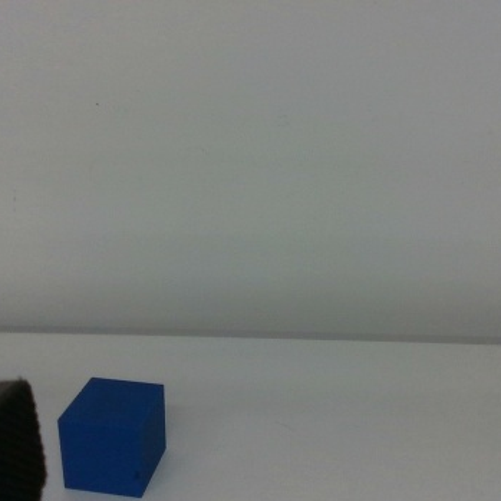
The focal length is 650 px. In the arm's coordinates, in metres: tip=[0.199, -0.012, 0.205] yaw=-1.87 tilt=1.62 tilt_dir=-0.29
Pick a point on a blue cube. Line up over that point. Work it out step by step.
Blue cube: at (114, 418)
Spot straight below the gripper: below the picture
Error right in the picture: about -0.095 m
Error up in the picture: about 0.253 m
Picture right, in the arm's axes = (cos(yaw), sin(yaw)) = (cos(-1.87), sin(-1.87)) = (-0.295, -0.956)
Picture up, in the arm's axes = (-sin(yaw), cos(yaw)) = (0.956, -0.295)
Move = error right * picture right + error up * picture up = -0.095 * (-0.295, -0.956) + 0.253 * (0.956, -0.295) = (0.270, 0.016) m
Target = tip + move = (0.199, -0.012) + (0.270, 0.016) = (0.469, 0.004) m
Length of the move = sqrt(0.270^2 + 0.016^2) = 0.270 m
Lined up to begin with (within 0.02 m)? 0.270 >= 0.02, so no
